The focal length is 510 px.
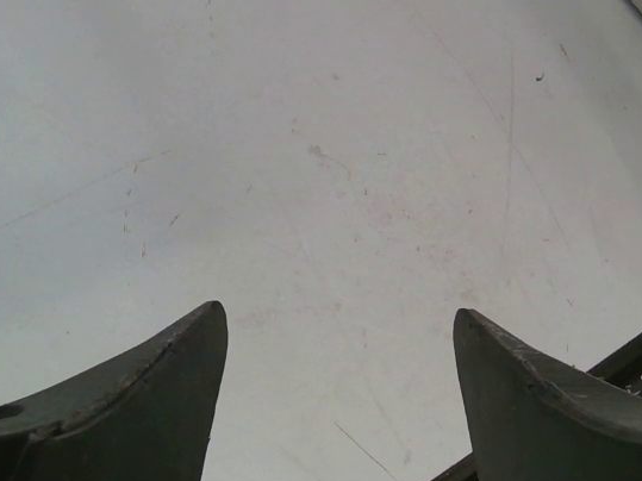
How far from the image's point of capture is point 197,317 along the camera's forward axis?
0.13 meters

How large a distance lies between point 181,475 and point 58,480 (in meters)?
0.05

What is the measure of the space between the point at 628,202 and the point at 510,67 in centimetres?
17.1

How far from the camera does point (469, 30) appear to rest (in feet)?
1.58

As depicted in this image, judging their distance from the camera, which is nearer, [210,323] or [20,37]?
[210,323]

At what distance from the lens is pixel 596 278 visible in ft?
1.46

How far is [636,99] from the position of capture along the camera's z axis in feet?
1.66

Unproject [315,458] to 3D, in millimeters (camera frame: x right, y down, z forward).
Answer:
(-4, 156, 360)

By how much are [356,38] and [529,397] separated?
1.377ft

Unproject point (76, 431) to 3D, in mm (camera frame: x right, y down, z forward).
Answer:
(-33, 26, 69)

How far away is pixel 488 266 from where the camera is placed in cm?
42.7

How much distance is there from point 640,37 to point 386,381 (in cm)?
45.3

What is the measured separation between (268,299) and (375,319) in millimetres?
84

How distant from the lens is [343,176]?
0.42 meters

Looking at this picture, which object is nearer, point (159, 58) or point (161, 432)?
point (161, 432)

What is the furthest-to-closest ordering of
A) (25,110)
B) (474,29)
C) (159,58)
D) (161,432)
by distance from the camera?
(474,29), (159,58), (25,110), (161,432)

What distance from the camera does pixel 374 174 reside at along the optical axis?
16.72 inches

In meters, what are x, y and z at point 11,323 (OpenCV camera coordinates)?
(-0.204, 0.055, 0.342)

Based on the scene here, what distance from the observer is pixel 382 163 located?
1.408 ft

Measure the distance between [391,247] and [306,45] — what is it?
0.611ft

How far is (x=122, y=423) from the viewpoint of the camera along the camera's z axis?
8.2cm

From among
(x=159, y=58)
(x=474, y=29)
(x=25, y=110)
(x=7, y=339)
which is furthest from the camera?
(x=474, y=29)

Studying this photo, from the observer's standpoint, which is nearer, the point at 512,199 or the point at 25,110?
the point at 25,110
